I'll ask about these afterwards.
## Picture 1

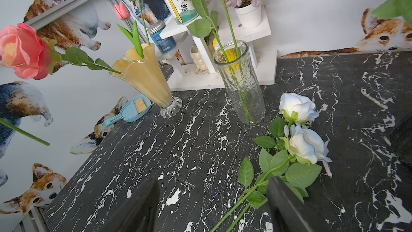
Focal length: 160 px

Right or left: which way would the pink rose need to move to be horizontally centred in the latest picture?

right

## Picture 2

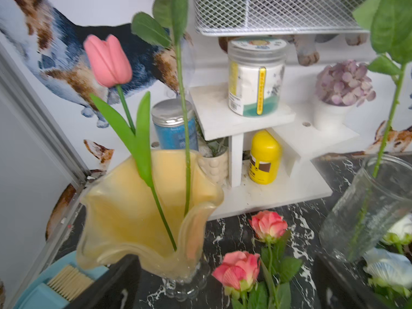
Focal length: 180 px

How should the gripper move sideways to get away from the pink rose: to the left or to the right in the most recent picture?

left

